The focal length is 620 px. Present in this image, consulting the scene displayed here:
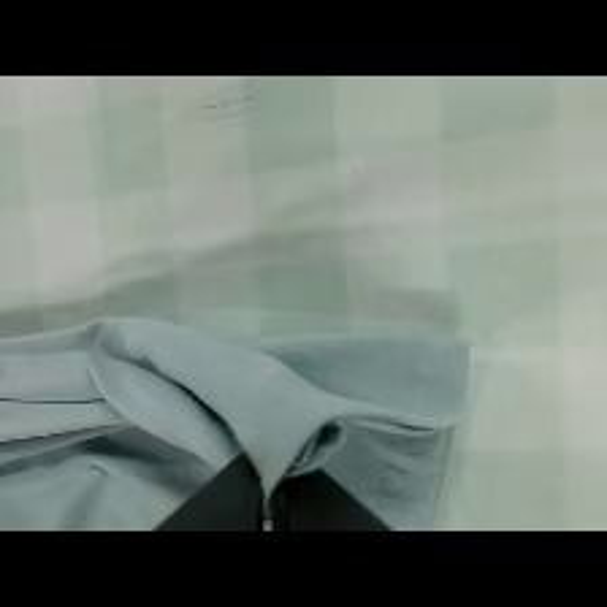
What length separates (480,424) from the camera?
237 mm

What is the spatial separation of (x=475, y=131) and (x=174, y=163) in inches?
4.97

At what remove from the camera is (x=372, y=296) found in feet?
0.817

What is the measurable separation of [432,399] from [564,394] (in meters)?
0.047

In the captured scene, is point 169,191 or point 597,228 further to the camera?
point 169,191

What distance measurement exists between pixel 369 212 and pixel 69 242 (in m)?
0.148

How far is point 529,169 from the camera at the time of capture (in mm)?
224

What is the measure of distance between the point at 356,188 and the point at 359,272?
0.033 m

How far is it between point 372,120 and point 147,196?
0.105 metres

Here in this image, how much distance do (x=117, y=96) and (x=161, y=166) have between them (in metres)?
0.039

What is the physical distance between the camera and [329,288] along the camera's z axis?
0.838 ft

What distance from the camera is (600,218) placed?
8.56 inches

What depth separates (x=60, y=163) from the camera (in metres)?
0.298

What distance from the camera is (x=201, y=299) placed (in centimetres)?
27.8

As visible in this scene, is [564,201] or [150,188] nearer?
[564,201]

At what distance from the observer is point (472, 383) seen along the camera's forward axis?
0.778 feet

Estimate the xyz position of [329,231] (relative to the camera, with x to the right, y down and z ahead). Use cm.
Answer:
(2.7, -4.3, 25.3)

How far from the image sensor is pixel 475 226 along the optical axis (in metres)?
0.233

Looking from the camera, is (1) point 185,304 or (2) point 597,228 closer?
(2) point 597,228

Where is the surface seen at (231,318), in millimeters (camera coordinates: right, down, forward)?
(-14, -9, 272)

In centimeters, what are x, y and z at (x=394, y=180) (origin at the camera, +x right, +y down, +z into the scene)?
(5.1, -6.2, 24.2)
